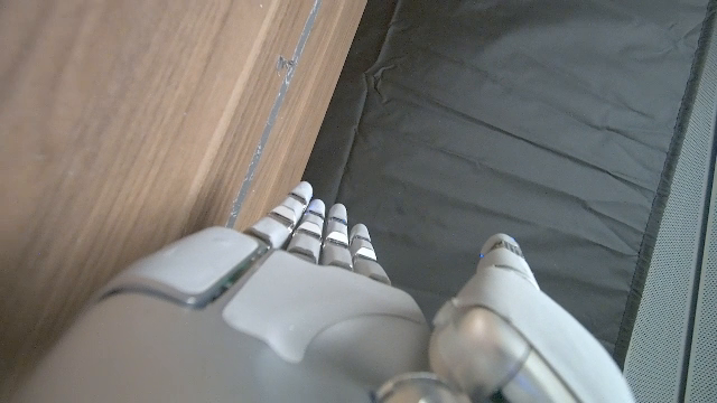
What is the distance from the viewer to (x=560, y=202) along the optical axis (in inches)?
22.52

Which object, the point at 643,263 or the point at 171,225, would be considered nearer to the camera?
the point at 171,225

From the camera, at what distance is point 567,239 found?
0.571 meters

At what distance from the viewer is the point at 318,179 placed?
507 mm

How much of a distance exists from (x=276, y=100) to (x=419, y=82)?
38.7cm

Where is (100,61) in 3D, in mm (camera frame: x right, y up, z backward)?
(-95, 50, -90)

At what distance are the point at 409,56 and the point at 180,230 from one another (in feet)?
1.784

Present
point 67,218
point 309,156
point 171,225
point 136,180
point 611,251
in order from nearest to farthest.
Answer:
1. point 67,218
2. point 136,180
3. point 171,225
4. point 309,156
5. point 611,251

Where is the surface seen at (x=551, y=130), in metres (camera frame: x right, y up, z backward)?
(0.437, 0.171, -0.576)

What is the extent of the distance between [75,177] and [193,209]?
0.081 meters

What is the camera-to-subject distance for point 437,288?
1.713ft

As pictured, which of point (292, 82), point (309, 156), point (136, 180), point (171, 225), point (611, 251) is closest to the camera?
point (136, 180)

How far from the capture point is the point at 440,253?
52.6 centimetres

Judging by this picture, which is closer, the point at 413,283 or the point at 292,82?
the point at 292,82

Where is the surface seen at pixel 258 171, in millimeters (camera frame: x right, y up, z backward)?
(-113, 39, -269)

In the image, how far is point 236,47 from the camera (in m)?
0.165

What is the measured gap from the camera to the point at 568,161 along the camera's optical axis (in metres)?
0.580

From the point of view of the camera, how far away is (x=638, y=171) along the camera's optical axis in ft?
2.026

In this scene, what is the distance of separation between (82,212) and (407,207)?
1.537 ft

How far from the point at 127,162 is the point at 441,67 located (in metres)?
0.584

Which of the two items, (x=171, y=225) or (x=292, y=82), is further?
(x=292, y=82)

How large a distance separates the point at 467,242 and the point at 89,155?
1.824 ft

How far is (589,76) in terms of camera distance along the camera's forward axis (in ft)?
1.966
